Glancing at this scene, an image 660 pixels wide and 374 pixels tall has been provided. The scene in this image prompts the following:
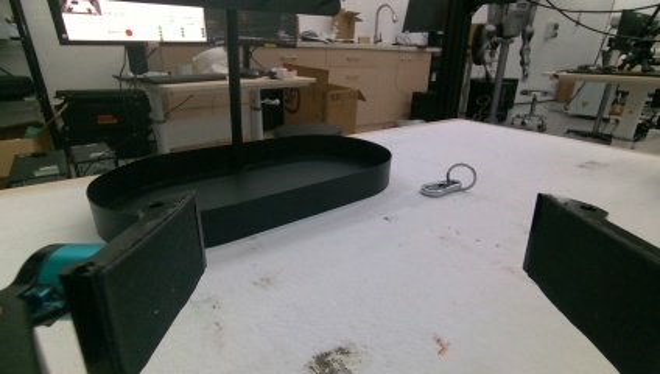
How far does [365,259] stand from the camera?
239mm

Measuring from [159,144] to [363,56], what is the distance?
199.6cm

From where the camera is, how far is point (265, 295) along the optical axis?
0.664 ft

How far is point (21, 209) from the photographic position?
30.1 centimetres

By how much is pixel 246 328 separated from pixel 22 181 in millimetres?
1405

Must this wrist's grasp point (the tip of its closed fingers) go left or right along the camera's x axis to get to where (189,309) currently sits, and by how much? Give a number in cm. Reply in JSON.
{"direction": "left", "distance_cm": 8.9}

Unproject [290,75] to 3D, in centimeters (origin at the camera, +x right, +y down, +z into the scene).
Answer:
(-21.8, -60.9, 184.7)

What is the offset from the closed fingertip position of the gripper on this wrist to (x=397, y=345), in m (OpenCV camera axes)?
(0.025, 0.072, 0.057)

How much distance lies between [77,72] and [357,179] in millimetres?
3046

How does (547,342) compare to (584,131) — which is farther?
(584,131)

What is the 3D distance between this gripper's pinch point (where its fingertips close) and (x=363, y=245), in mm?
148

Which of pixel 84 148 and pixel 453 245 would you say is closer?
pixel 453 245

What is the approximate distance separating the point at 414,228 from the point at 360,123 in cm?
305.9

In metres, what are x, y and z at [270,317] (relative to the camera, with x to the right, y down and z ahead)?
(-0.033, 0.072, 0.186)

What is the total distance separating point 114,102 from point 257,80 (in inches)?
53.66

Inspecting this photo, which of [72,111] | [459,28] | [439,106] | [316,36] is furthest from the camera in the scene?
[316,36]

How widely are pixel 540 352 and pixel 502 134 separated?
531 mm

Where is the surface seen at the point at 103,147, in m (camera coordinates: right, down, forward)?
(-1.066, -0.187, 1.577)

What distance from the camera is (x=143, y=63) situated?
1578 mm

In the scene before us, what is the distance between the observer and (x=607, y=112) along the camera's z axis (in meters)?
3.927

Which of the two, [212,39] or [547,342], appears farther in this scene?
[212,39]

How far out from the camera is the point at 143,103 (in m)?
2.411

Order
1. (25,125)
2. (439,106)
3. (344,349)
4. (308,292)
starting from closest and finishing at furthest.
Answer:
1. (344,349)
2. (308,292)
3. (439,106)
4. (25,125)

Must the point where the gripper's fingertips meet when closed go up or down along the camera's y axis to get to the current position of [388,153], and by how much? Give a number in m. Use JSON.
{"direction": "up", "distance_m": 0.045}

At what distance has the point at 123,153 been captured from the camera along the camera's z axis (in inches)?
97.04

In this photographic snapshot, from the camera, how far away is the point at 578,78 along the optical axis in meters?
1.763

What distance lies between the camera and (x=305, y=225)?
0.284 m
